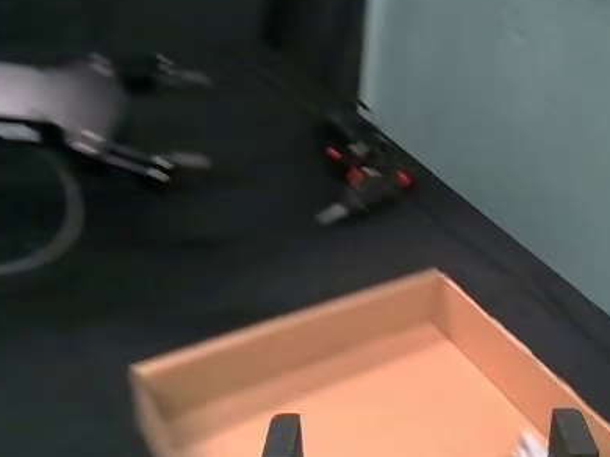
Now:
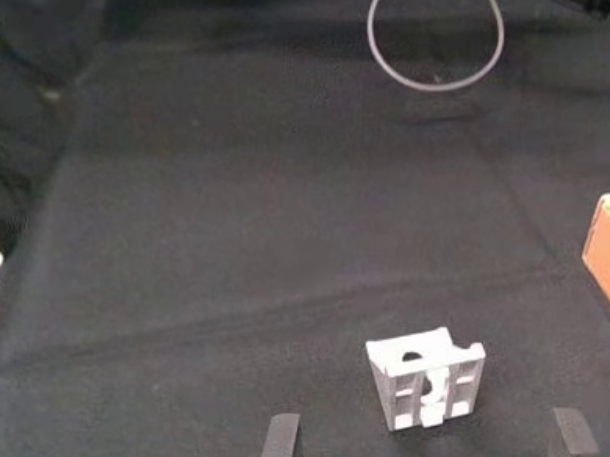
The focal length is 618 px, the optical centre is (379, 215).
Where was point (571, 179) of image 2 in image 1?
[150, 339]
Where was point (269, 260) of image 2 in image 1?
out of view
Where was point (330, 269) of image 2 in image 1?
out of view
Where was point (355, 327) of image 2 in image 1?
out of view
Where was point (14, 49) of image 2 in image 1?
out of view
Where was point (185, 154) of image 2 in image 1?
out of view
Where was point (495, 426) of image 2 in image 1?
out of view
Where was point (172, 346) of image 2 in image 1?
out of view
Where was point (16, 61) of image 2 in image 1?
out of view
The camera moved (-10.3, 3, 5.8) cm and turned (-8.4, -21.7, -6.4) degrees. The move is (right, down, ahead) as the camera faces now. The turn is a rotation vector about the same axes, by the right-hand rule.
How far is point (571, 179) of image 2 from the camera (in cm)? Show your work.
Same point in image 1: (150, 339)
Lens distortion: small
Without the rotation = (150, 339) rotated by (8.4, 21.7, 6.4) degrees = (389, 230)
Parallax in x = 389 - 571 = -182 px
Pixels from centre = 389 - 379 = 10 px
Depth = (focal length · move right - pixels from centre · move ahead) / parallax = (618 · (-10.3) - 10 · 5.8) / (-182) = (-6365.4 - 58) / (-182) = -6423.4 / (-182) = 35.3 cm
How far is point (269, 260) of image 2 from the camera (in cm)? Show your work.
Same point in image 1: out of view, so can't triangulate
Depth by eye ≈ 29.8 cm
